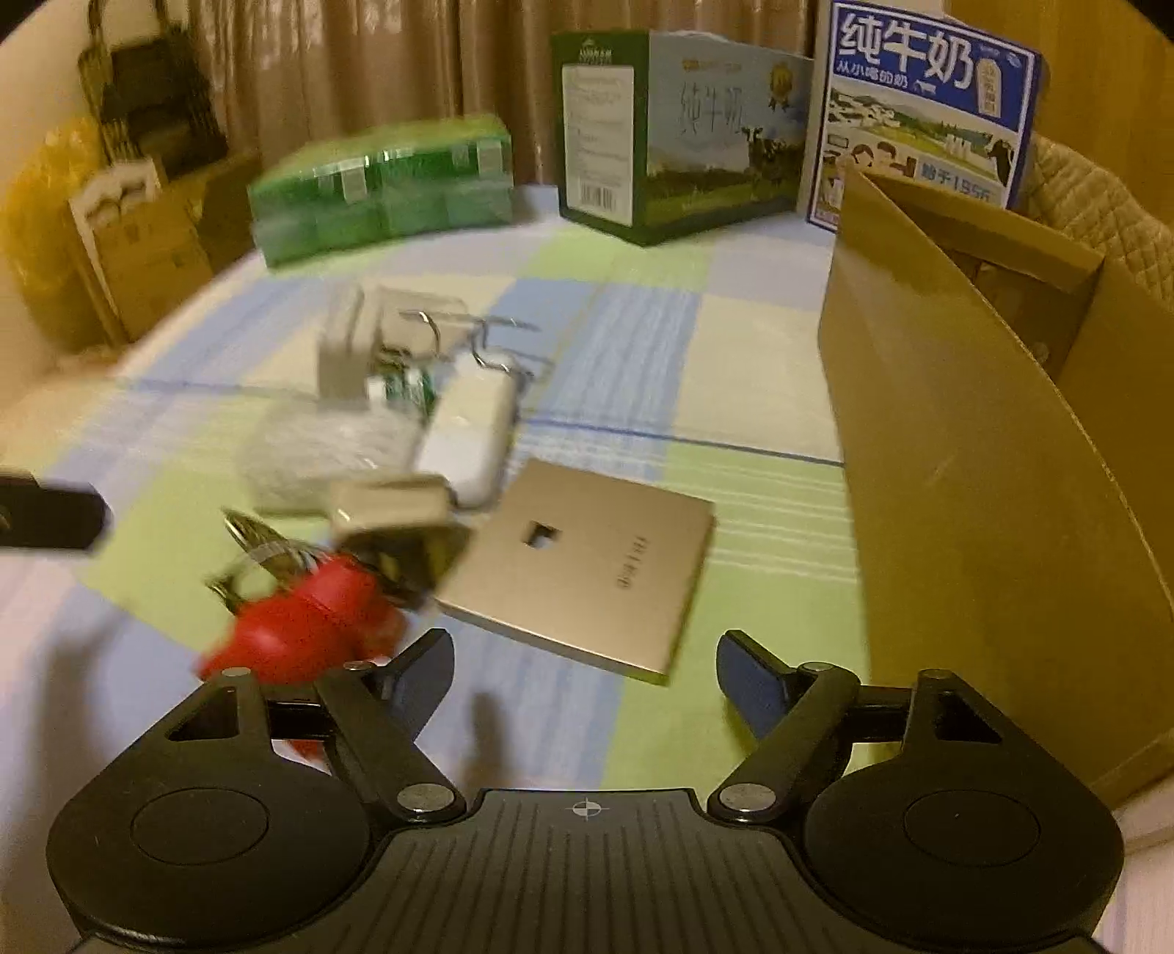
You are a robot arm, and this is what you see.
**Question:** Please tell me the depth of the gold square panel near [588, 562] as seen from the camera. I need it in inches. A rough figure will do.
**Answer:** 8 inches.

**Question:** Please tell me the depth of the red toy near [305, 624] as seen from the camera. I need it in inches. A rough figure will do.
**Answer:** 6 inches.

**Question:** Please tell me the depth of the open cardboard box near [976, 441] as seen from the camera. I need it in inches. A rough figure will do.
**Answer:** 5 inches.

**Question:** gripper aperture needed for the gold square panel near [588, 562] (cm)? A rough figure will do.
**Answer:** 9 centimeters.

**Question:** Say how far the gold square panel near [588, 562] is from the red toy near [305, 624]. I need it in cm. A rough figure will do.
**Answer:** 11 centimeters.

